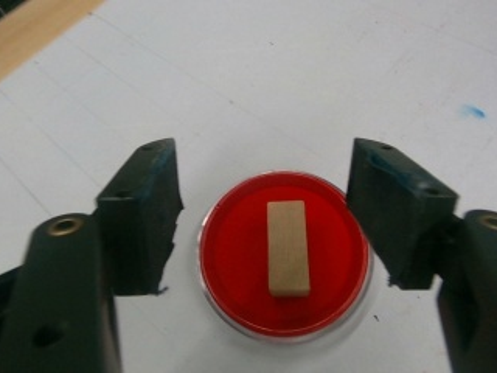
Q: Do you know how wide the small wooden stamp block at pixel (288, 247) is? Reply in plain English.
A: Somewhere near 15 millimeters.
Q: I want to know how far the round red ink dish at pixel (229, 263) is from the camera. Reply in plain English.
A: 153 millimeters.
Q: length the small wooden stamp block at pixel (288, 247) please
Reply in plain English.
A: About 36 millimeters, I think.
